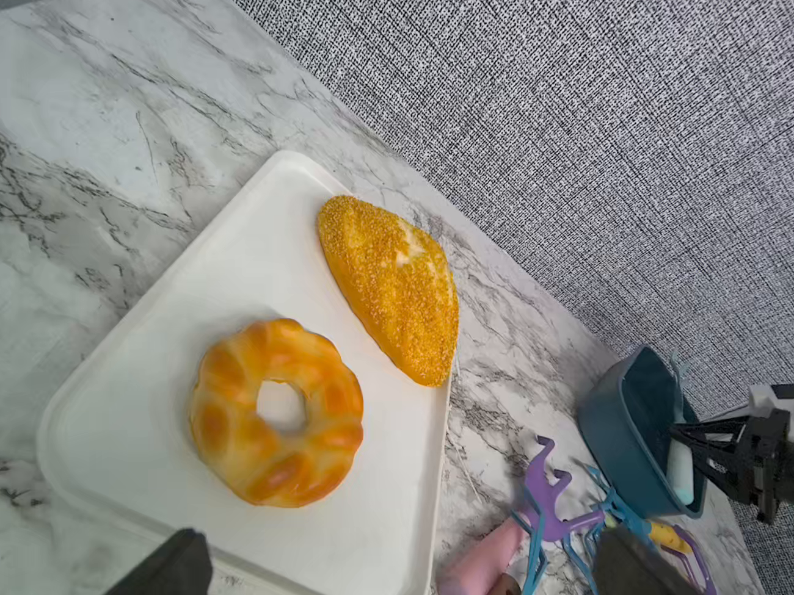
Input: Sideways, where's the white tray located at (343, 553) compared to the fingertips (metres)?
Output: To be in line with the white tray located at (343, 553), the fingertips should slide 0.030 metres to the left.
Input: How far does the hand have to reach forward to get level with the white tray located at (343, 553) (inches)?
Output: Projected onto the approach axis, the distance from the fingertips to the white tray located at (343, 553) comes to 3.5 inches.
